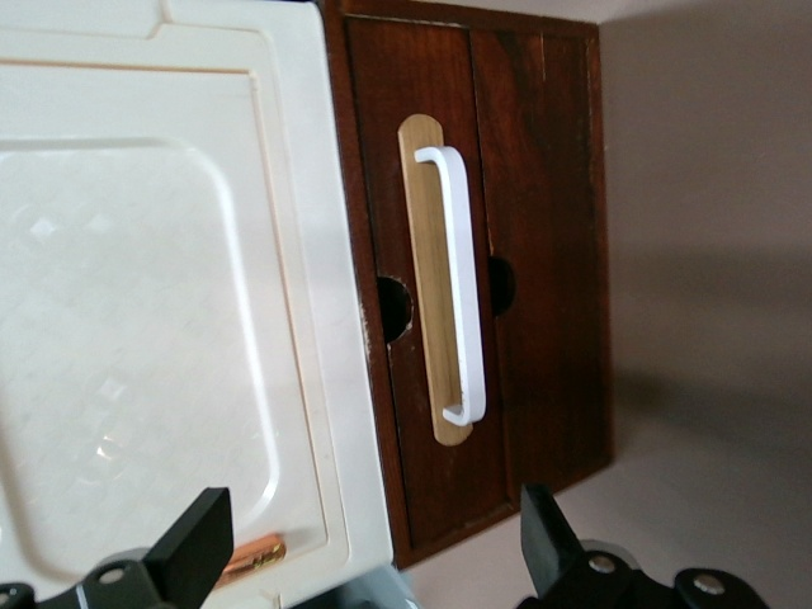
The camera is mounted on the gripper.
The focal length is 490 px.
fingertips to the white handle at (466, 412): 15 cm
